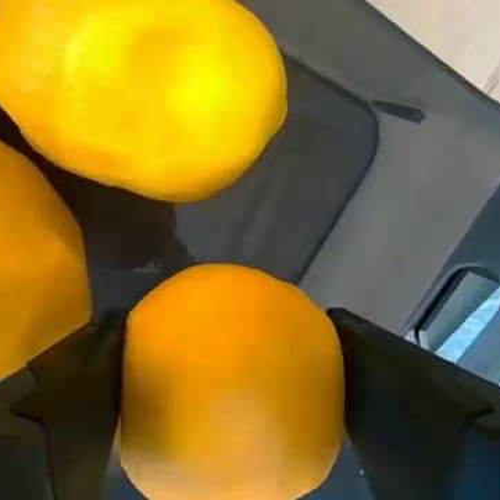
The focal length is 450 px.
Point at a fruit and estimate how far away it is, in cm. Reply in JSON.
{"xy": [232, 429], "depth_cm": 8.0}
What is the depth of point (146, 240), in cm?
16.3
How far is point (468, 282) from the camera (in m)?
0.246
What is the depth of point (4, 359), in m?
0.099
